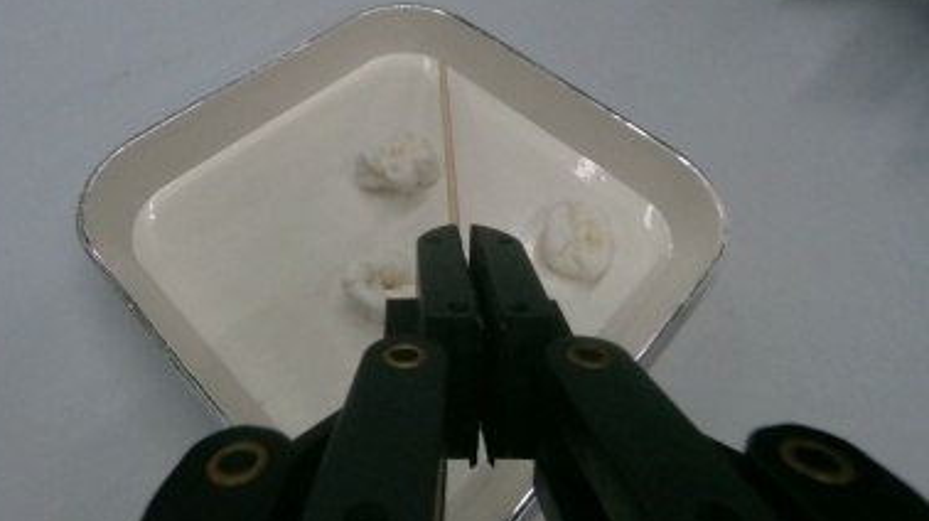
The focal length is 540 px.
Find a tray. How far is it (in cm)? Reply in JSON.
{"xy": [229, 217], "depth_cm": 17.0}
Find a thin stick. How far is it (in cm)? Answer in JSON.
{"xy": [441, 67], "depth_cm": 21.1}
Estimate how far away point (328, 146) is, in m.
0.187
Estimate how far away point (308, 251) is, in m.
0.164
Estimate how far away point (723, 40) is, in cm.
23.3
